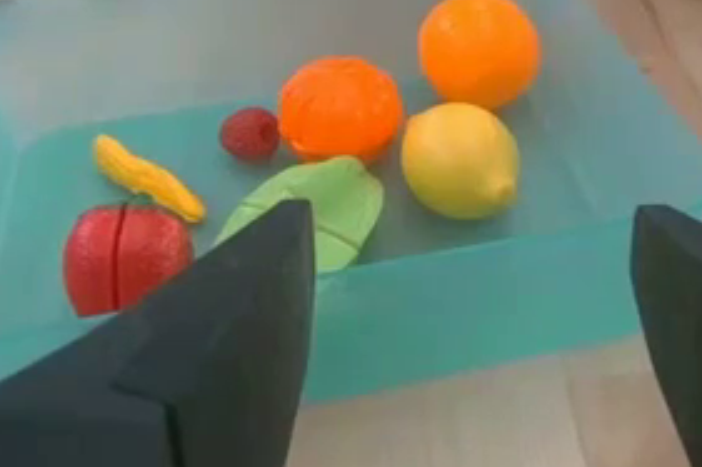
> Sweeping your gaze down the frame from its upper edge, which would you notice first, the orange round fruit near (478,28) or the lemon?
The orange round fruit.
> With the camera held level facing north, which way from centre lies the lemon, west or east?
East.
